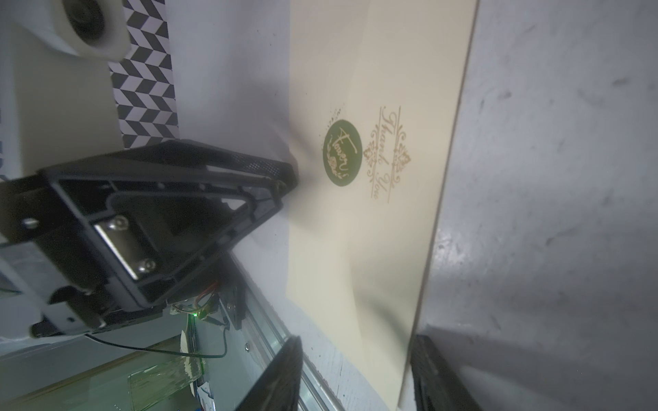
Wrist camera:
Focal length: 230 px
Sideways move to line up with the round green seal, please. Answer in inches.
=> 0.1 in left.
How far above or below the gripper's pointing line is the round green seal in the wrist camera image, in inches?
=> 2.5 in up.
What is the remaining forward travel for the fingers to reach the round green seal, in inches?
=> 2.1 in.
